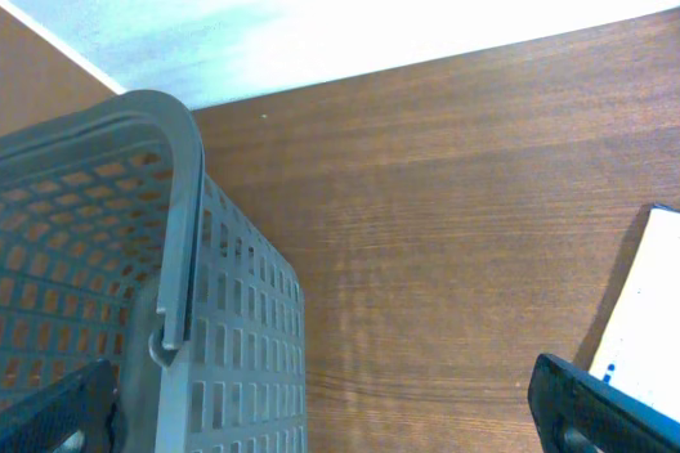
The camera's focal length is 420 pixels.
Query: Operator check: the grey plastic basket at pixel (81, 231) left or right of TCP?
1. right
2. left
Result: 2
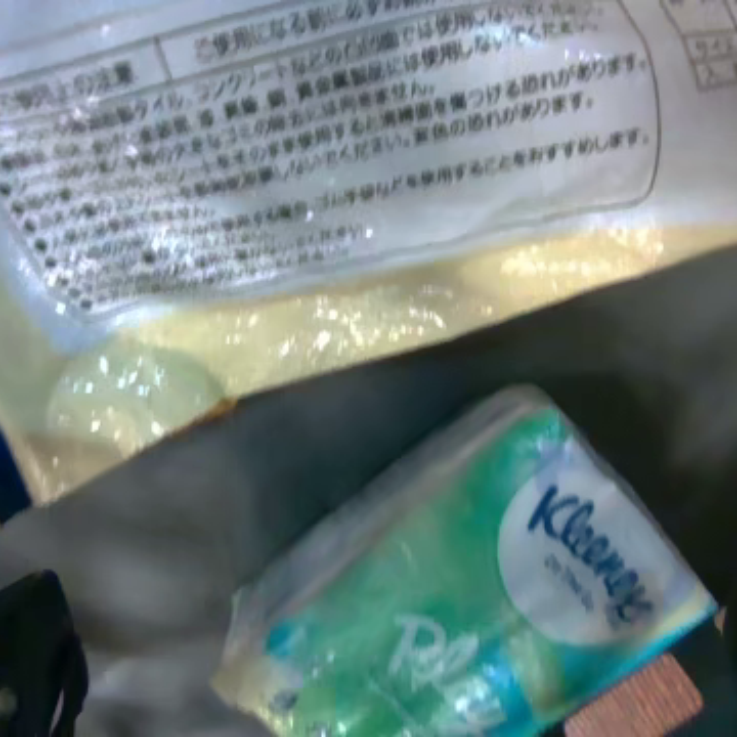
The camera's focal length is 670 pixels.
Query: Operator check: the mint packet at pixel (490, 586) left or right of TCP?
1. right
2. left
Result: 1
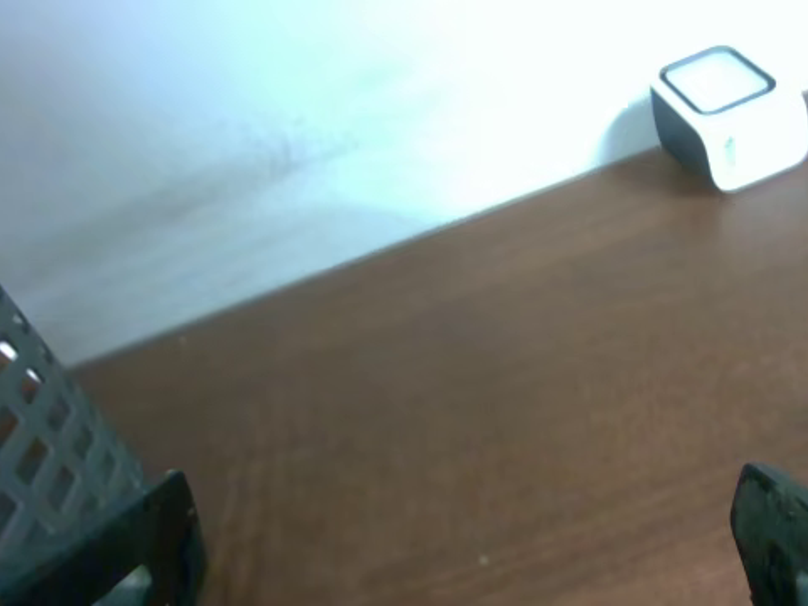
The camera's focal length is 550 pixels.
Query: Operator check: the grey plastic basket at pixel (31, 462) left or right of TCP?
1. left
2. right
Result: 1
